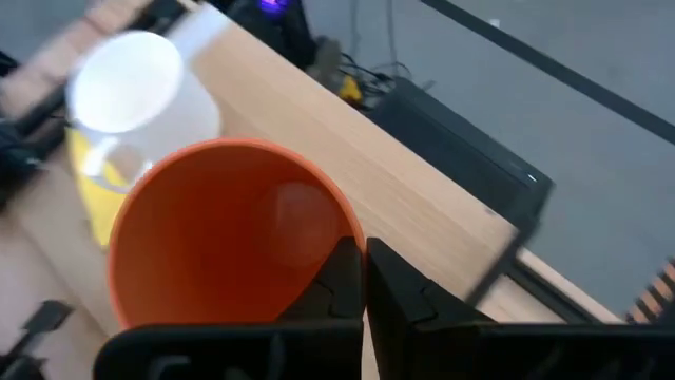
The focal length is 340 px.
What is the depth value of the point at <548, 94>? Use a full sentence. From the viewpoint of this photo, the point at <548, 94> is 1415 millimetres away.
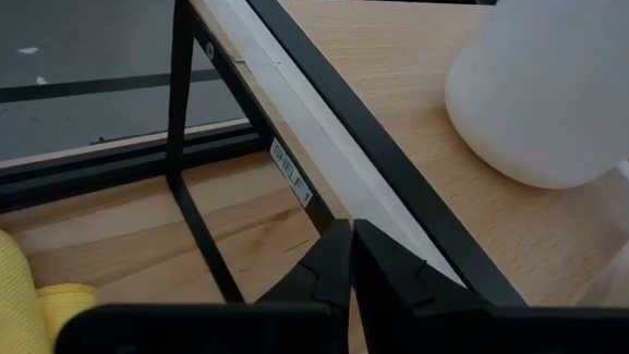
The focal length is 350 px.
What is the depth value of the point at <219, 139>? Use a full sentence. From the viewpoint of this photo, the point at <219, 139> is 294 millimetres away.
